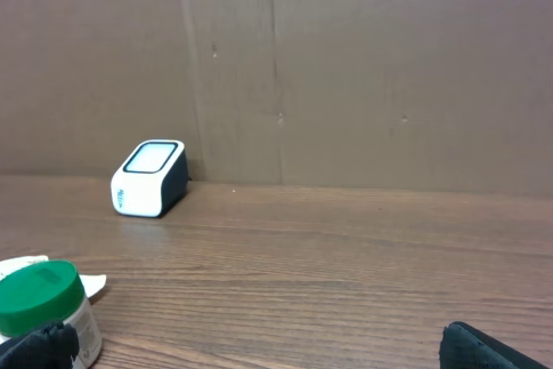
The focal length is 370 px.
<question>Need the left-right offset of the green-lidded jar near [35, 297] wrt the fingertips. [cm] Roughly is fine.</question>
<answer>left 17</answer>
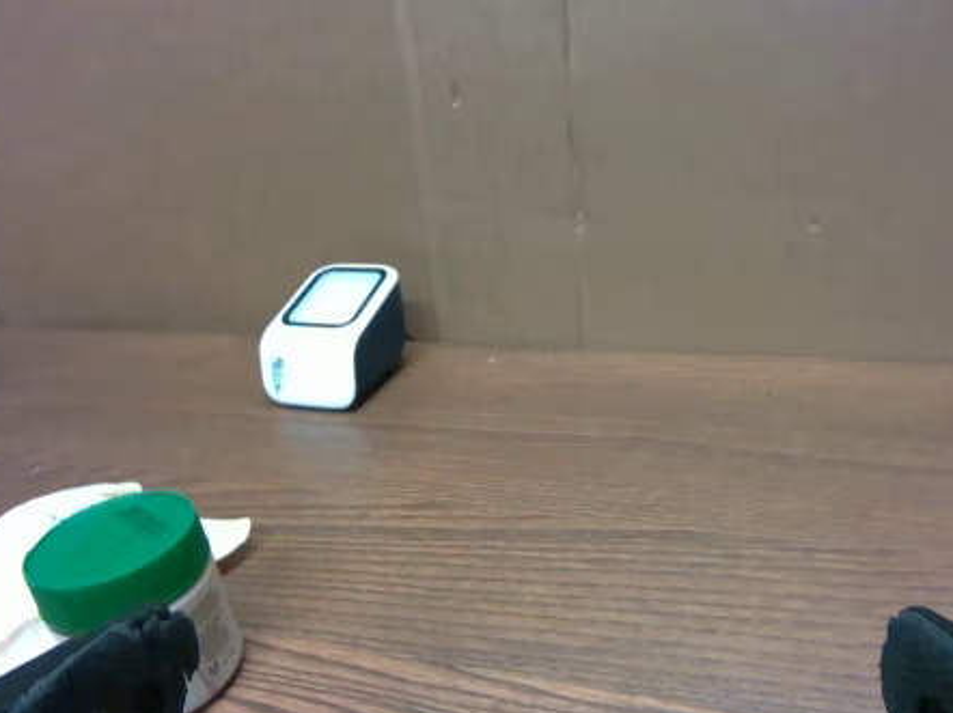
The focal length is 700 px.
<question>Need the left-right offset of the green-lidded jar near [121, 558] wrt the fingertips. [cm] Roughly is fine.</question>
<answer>left 17</answer>
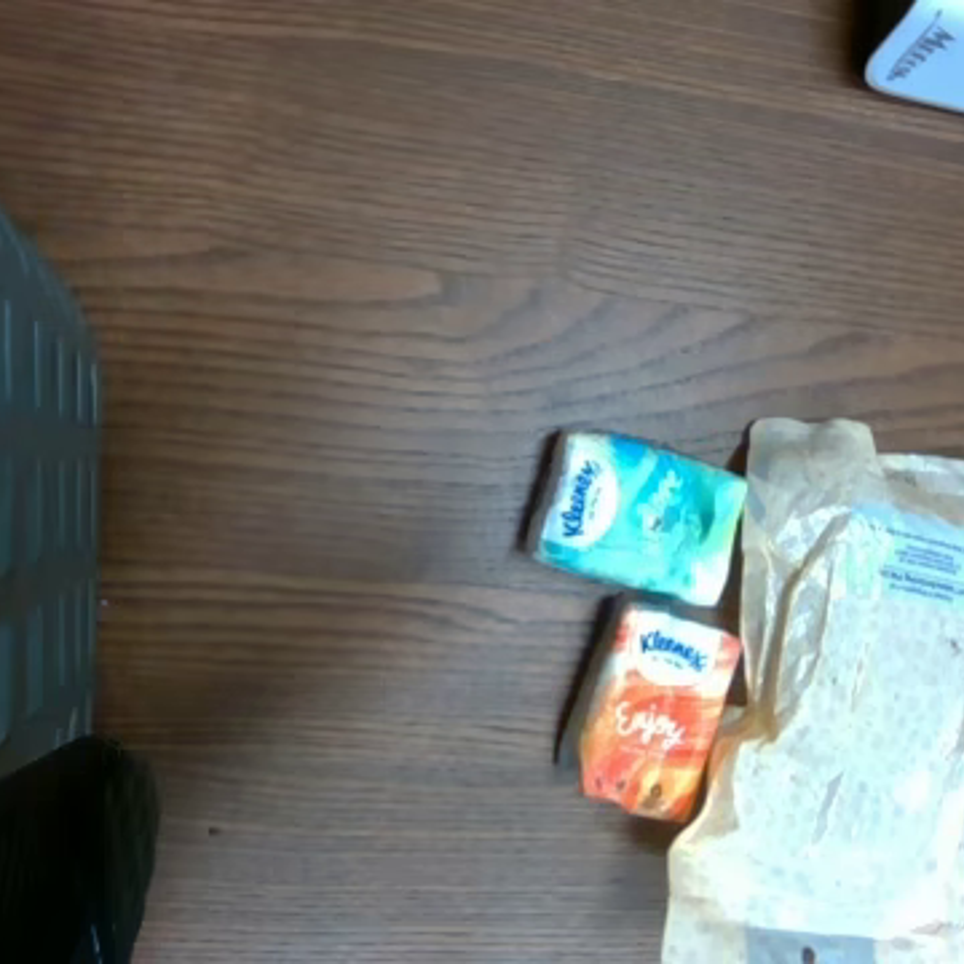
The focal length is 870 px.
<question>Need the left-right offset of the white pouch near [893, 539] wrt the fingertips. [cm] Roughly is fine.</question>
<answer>right 13</answer>
